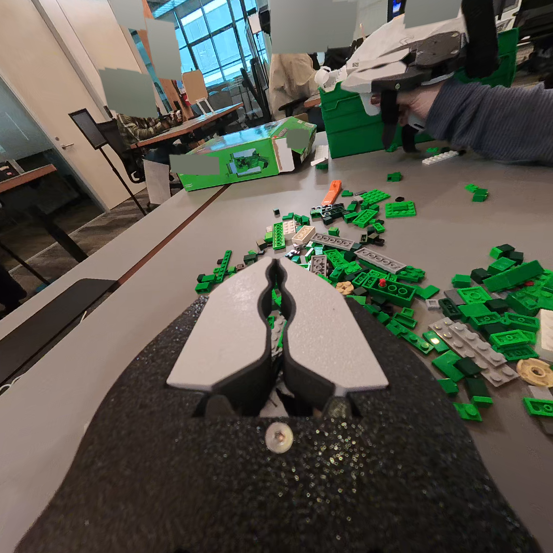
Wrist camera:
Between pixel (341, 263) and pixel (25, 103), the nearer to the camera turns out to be pixel (341, 263).
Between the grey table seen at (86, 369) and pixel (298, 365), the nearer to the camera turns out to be pixel (298, 365).
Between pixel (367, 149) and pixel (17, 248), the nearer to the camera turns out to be pixel (367, 149).
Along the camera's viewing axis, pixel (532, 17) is 2.72m out.
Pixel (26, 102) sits 2.66m from the camera.
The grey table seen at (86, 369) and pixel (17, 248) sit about 4.34m from each other.
